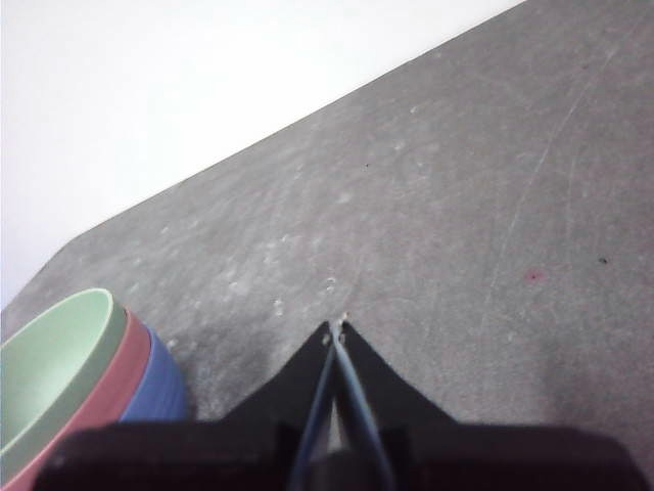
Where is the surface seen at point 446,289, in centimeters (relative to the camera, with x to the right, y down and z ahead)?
(7.3, 3.0, 30.2)

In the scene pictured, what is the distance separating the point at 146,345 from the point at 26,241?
0.909 meters

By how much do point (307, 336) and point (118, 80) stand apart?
638 mm

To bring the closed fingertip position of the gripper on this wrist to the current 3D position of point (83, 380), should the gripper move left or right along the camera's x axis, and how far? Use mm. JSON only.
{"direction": "left", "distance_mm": 128}

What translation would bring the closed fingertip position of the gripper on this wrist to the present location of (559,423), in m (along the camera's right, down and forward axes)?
(0.098, 0.050, 0.081)

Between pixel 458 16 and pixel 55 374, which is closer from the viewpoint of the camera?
pixel 55 374

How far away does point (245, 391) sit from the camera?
1.084 feet

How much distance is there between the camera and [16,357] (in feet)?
1.097

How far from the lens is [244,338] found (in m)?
0.381

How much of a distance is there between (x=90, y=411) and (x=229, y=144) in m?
0.644

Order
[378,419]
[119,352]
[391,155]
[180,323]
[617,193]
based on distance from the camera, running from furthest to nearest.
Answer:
[391,155]
[180,323]
[617,193]
[119,352]
[378,419]

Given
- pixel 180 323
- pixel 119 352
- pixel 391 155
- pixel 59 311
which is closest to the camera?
pixel 119 352

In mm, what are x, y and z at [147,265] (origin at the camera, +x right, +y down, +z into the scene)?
(-254, 29, 626)

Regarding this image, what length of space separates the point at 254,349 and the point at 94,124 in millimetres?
650

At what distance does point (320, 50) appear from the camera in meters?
0.708

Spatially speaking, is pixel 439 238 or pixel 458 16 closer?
pixel 439 238

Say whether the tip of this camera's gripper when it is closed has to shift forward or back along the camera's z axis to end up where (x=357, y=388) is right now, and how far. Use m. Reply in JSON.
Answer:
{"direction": "back", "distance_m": 0.032}

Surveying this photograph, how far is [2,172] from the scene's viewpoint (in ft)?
2.938

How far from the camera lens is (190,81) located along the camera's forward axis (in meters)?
0.754

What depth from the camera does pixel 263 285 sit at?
0.427m

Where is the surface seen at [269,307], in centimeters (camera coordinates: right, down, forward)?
(-5.7, 5.4, 39.5)

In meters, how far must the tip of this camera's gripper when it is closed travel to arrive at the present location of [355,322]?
0.202

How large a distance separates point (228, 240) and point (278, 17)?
1.187ft

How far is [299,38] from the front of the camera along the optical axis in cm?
69.9

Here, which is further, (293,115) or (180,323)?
(293,115)

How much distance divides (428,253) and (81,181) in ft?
2.618

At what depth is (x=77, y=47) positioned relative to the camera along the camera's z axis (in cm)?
73.5
